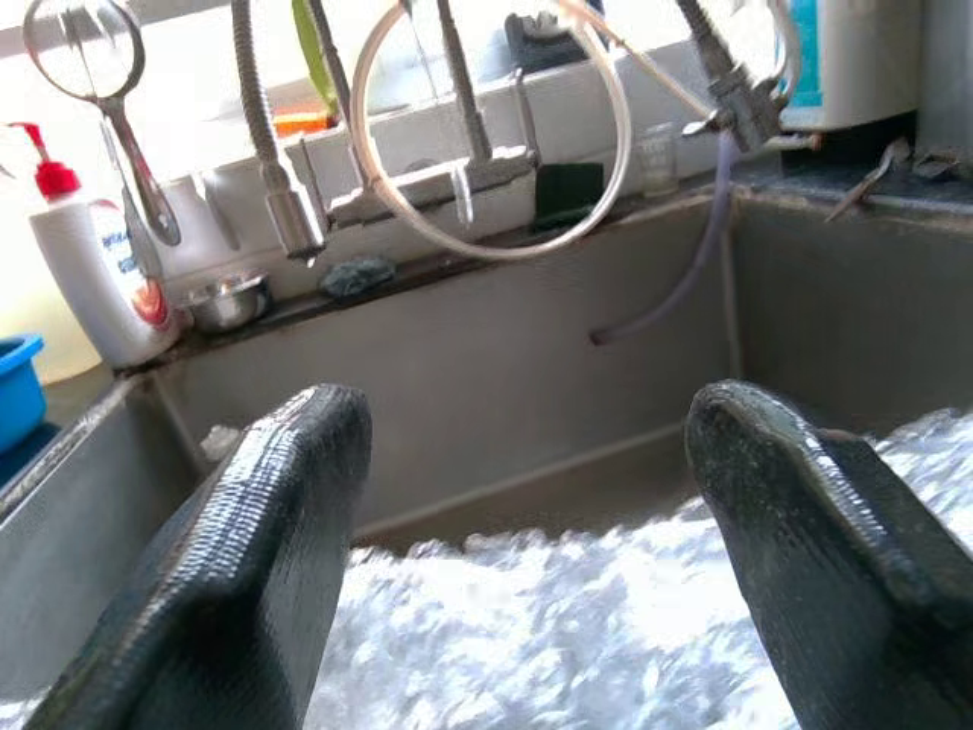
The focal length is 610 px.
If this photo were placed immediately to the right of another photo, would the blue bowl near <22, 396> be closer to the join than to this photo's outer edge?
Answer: yes
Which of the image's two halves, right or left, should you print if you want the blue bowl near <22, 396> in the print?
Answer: left
